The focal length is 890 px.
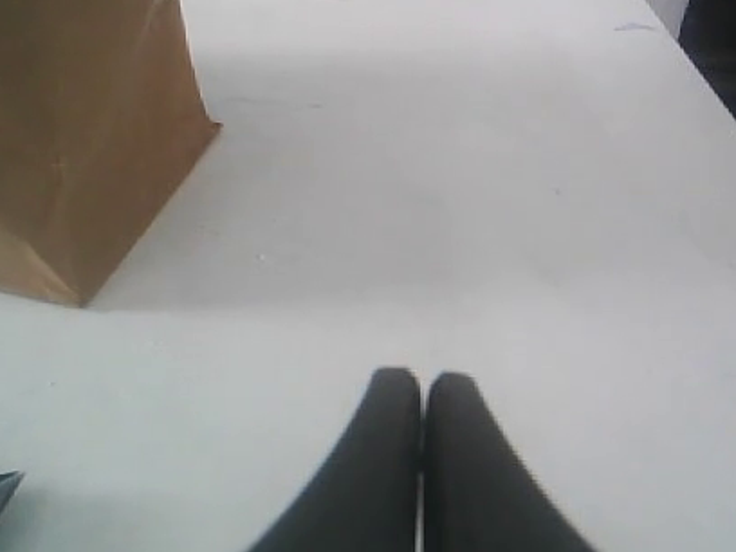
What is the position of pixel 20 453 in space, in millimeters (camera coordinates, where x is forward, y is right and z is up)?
(301, -111, -56)

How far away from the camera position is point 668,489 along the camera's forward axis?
296 millimetres

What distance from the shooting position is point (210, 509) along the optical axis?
28.7 cm

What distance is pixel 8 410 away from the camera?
31.5 centimetres

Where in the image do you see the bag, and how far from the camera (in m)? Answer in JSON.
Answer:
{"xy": [11, 38], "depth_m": 0.292}

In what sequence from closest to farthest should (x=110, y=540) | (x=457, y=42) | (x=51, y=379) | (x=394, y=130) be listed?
(x=110, y=540) < (x=51, y=379) < (x=394, y=130) < (x=457, y=42)

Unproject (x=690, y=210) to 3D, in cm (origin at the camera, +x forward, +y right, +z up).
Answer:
(42.2, 15.6, 3.2)

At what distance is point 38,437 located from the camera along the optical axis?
1.004 ft

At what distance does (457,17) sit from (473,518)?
543 mm

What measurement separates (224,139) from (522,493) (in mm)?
387

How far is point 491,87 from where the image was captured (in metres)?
0.51

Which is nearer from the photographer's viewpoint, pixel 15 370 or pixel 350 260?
pixel 15 370

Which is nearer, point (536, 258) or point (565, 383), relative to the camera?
point (565, 383)

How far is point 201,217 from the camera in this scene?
40.2 centimetres

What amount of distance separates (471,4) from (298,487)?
0.41m

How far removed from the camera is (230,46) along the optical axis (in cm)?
53.7

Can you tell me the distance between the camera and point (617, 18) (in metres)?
0.60

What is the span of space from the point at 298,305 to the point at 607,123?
225 millimetres
